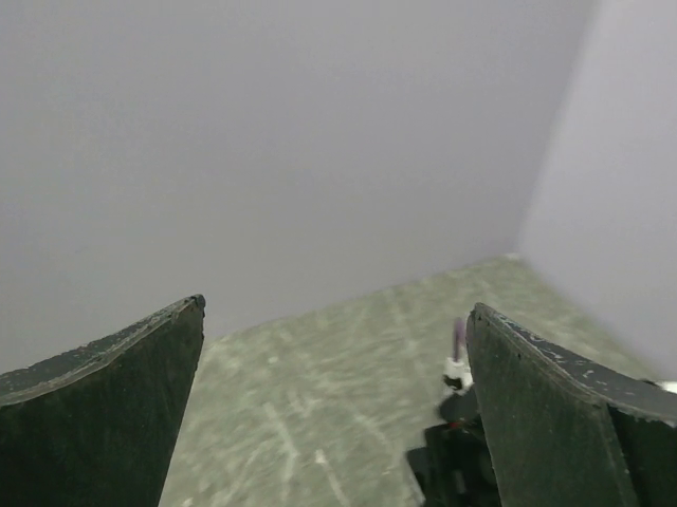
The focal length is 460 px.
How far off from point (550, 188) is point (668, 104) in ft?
0.895

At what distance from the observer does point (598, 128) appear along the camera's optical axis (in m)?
0.826

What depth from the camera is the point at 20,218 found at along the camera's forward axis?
22.66 inches

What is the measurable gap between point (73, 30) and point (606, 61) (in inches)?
32.23

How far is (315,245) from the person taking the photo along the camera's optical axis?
804 mm

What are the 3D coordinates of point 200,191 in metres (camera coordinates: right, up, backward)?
(-0.196, 0.088, -0.658)

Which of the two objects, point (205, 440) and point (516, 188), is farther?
point (516, 188)

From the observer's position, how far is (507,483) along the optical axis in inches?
4.24

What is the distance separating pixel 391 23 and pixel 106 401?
66.5 cm

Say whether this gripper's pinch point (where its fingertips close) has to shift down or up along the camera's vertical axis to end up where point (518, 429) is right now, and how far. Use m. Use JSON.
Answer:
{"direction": "down", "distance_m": 0.021}

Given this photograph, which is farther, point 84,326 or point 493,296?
point 493,296

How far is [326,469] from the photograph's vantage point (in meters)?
0.615

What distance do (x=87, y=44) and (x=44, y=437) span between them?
55.4 centimetres

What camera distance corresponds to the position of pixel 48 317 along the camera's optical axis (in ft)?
2.175

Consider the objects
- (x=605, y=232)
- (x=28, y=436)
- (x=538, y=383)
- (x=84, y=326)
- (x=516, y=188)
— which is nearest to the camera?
(x=28, y=436)

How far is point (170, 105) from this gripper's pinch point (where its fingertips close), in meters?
0.519

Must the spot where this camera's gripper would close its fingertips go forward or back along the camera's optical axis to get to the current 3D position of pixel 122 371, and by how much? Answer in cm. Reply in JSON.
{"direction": "back", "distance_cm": 5.2}

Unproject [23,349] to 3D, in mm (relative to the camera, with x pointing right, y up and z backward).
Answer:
(-457, -139, -671)

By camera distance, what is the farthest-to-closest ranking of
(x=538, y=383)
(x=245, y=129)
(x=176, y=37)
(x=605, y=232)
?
1. (x=605, y=232)
2. (x=245, y=129)
3. (x=176, y=37)
4. (x=538, y=383)

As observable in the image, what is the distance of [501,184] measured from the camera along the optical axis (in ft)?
3.036

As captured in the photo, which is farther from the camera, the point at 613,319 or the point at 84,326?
the point at 613,319

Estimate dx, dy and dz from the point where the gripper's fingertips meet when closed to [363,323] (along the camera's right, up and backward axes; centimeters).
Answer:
(4.8, -11.2, -70.0)

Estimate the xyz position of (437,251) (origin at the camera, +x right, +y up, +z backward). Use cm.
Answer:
(20.8, 0.3, -95.4)

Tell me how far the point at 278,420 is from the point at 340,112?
46.7cm

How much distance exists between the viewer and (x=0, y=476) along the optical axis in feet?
0.213

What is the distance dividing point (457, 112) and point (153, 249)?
1.767 feet

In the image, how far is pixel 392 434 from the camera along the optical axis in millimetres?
663
